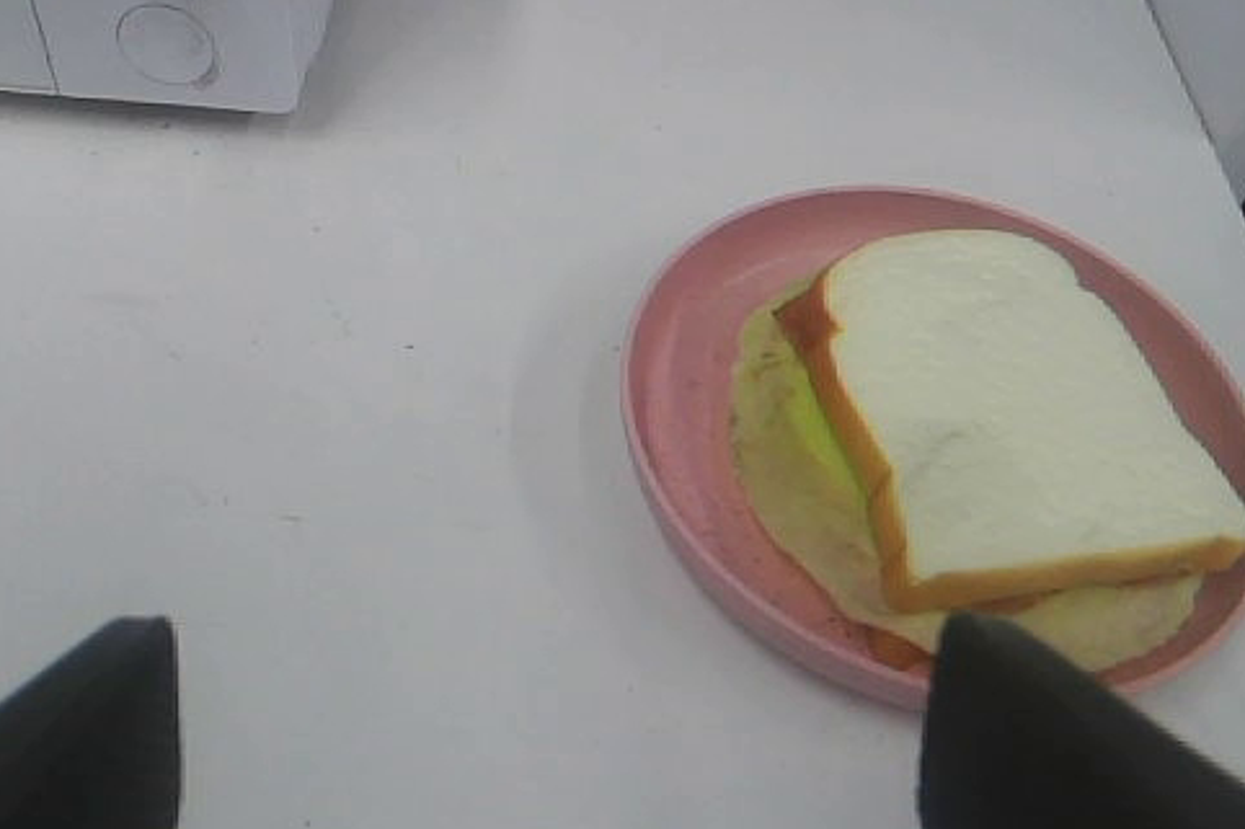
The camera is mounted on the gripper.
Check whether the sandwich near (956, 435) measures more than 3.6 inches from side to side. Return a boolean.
true
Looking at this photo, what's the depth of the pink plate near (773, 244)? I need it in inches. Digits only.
18.9
